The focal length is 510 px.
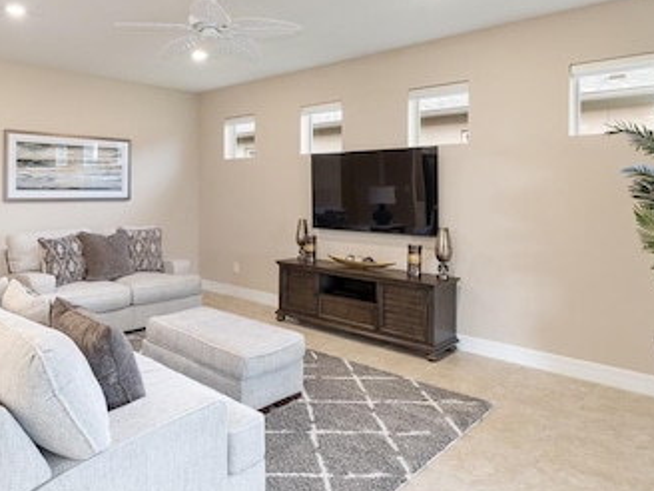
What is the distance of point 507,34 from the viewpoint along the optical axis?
4131 mm

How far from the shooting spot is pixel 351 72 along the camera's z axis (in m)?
5.04

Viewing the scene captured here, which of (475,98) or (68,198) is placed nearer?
(475,98)

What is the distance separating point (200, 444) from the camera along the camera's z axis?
6.06 ft

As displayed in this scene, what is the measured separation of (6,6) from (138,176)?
282cm

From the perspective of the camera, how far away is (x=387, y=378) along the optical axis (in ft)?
12.6

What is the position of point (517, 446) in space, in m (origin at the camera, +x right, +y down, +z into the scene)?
(0.96, 1.04, 3.03)

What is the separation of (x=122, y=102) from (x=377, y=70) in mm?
3004

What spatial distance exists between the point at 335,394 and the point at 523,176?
2.21 m

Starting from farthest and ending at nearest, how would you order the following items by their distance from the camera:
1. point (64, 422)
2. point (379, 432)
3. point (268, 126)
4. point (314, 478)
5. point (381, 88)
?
point (268, 126), point (381, 88), point (379, 432), point (314, 478), point (64, 422)

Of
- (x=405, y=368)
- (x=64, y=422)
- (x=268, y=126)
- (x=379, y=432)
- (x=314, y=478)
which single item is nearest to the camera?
(x=64, y=422)

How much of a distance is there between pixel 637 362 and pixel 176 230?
4.84 meters

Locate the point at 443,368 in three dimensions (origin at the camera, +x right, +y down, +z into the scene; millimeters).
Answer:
(827, 896, 4151)

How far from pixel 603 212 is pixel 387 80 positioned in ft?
6.86

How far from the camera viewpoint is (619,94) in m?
3.92

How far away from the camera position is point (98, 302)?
167 inches

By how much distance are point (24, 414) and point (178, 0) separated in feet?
9.44

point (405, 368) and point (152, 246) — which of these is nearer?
point (405, 368)

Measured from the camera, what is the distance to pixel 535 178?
13.6ft

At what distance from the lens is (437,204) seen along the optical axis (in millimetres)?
4621

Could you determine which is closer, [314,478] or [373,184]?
[314,478]

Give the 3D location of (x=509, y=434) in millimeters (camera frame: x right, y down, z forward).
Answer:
(968, 1021, 3157)

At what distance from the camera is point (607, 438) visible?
3.20m
